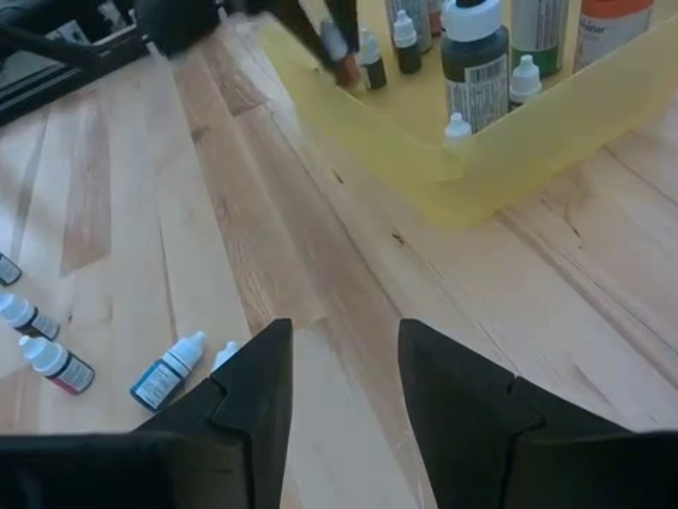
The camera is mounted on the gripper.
> camera to pixel 581,335 longer than camera to pixel 497,102?
no
> camera to pixel 263,464 longer than camera to pixel 345,314?
no
> camera to pixel 456,364 longer than camera to pixel 55,174?
no
> Depth of pixel 627,382 from the viewer? Tell me briefly.
Measured from the camera, pixel 627,382 is 19.5 cm away.
> what is distance between pixel 627,382 and pixel 345,314
Tell me briefly.
The real-world distance between pixel 627,382 and pixel 345,314 is approximately 12.9 cm.
> Roughly how far is pixel 263,464 from pixel 581,335 in the actual scene? Tell me briefly.
Between pixel 263,464 and pixel 581,335, the distance is 18.6 cm.
